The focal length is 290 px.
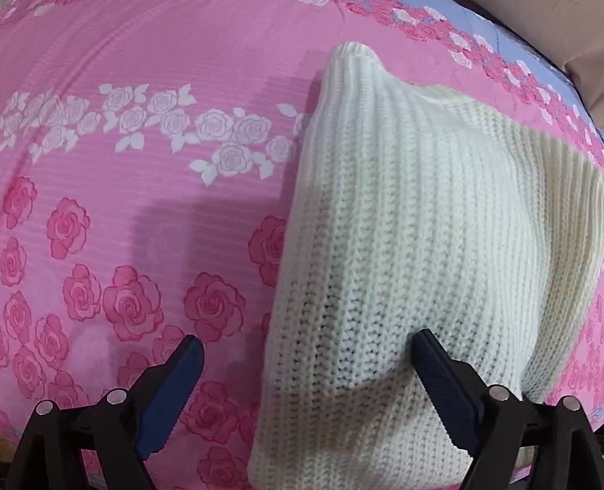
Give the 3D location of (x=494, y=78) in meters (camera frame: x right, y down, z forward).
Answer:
(0.271, -0.241, 0.298)

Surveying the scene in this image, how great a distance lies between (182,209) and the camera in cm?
15.8

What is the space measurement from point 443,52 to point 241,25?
0.25 metres

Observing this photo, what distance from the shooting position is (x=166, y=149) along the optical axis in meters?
0.17

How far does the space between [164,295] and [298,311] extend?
8.0cm

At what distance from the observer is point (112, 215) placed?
14.7cm

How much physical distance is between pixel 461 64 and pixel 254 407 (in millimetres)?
421

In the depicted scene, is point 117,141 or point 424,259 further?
point 117,141

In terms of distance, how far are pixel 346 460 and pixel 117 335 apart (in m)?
0.13

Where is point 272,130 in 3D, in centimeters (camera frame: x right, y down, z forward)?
(-2.0, -7.6, 18.4)

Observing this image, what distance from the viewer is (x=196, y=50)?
19.1 centimetres

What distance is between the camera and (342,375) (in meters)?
0.10

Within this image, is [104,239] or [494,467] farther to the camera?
[104,239]

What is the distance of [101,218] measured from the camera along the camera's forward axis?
14.5 centimetres

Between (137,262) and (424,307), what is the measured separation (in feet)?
0.48

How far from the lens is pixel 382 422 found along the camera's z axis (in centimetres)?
10.4

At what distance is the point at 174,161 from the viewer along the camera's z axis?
0.16 m

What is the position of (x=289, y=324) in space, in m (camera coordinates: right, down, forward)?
(-0.005, 0.032, 0.115)

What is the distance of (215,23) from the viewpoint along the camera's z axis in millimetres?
204

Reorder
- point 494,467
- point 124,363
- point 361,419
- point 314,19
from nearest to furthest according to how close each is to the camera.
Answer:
1. point 494,467
2. point 361,419
3. point 124,363
4. point 314,19

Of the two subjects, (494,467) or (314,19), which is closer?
(494,467)

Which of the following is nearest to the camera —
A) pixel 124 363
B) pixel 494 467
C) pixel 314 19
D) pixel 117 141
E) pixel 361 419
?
pixel 494 467

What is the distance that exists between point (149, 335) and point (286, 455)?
0.308 ft
